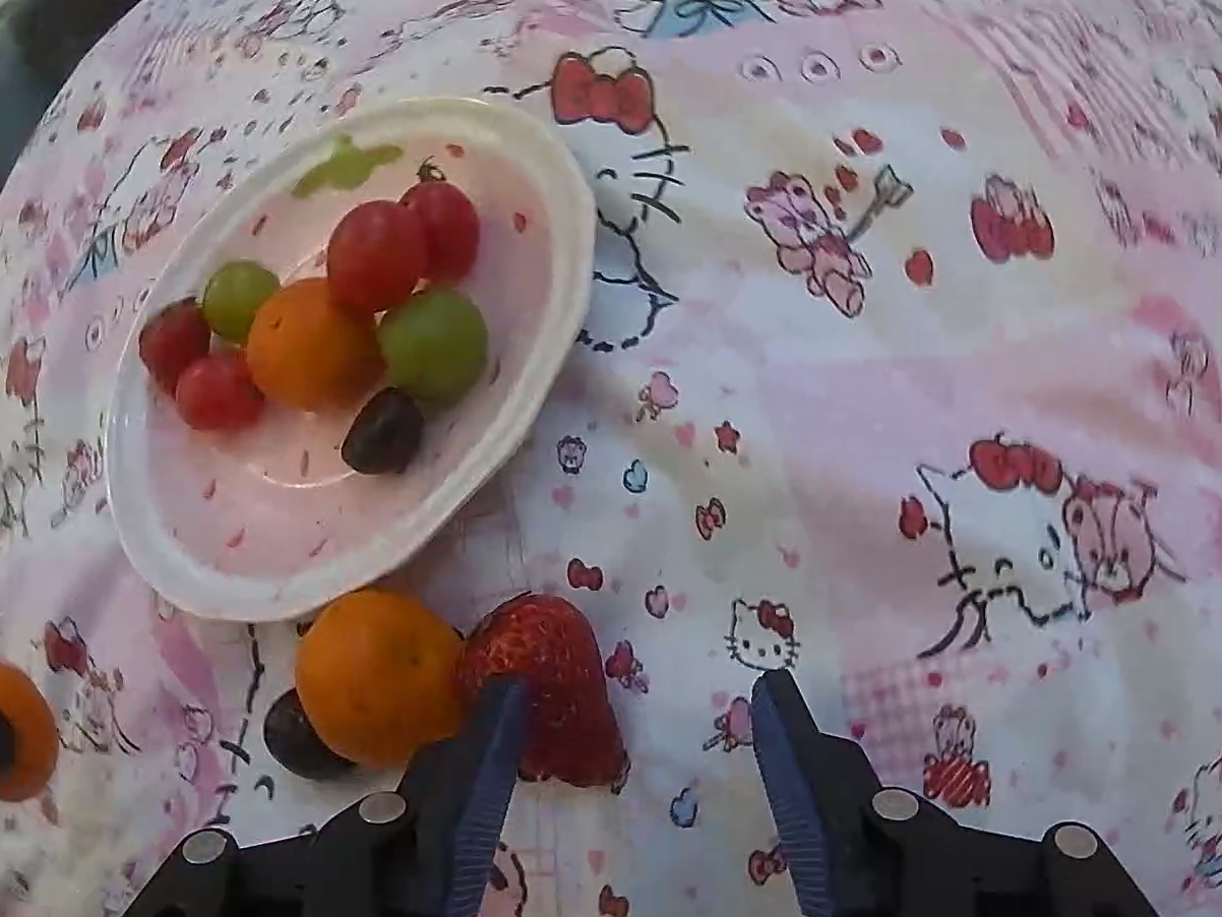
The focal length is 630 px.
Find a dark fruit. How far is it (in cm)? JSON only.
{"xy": [383, 438], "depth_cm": 16.3}
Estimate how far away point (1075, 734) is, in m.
0.11
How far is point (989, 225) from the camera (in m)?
0.14
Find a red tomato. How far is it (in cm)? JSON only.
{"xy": [377, 245], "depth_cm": 14.9}
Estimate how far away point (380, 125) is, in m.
0.19
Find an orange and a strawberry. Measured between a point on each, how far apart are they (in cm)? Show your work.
Orange: pixel (377, 686), depth ≈ 12.5 cm
Strawberry: pixel (541, 640), depth ≈ 12.7 cm
Difference in the image plane ≈ 3.8 cm
Depth difference = 12.7 - 12.5 = 0.2 cm
Distance = √(difference in the image plane² + depth difference²) = √(3.8² + 0.2²) = 3.8 cm
